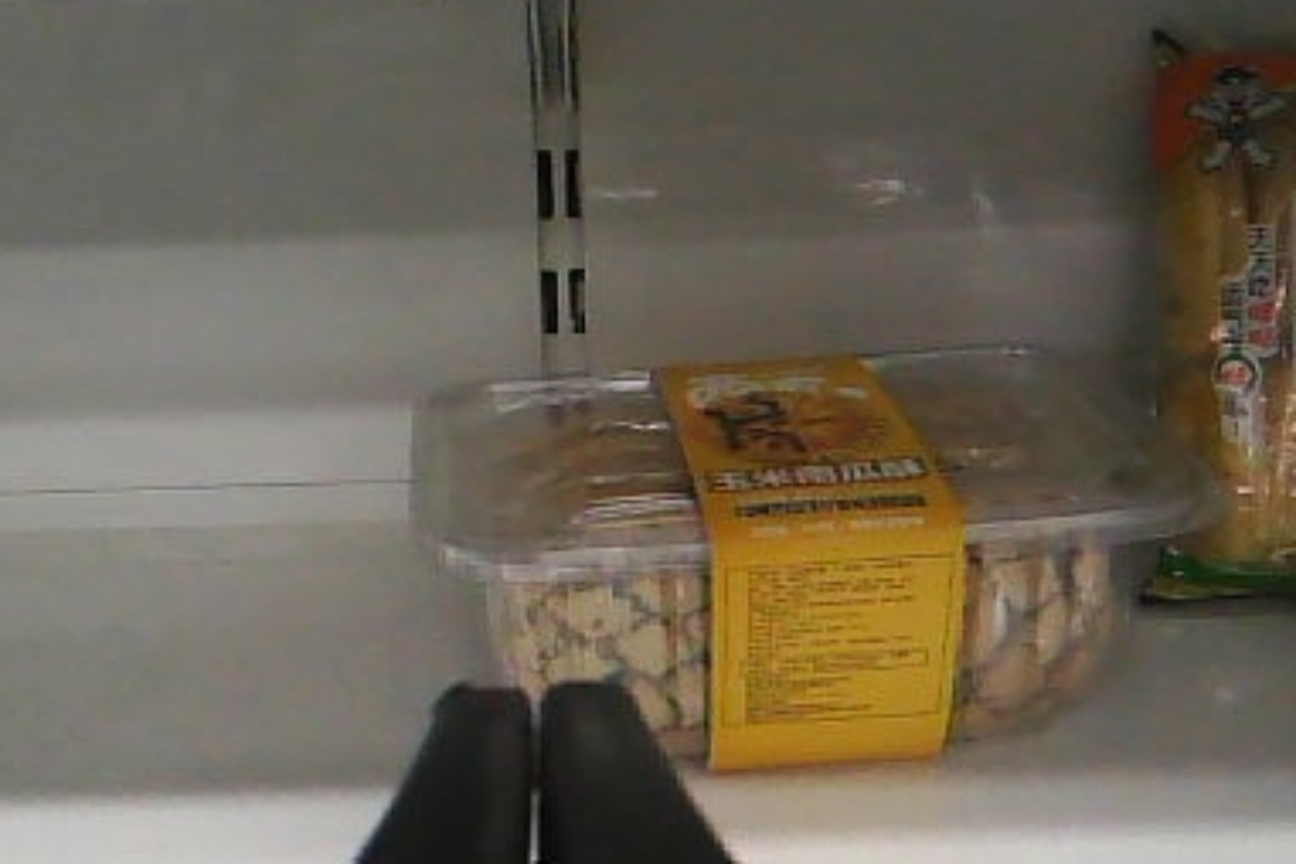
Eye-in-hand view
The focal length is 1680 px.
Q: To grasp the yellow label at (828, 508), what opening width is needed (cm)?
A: 7.1
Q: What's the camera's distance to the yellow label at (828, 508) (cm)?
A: 48.5
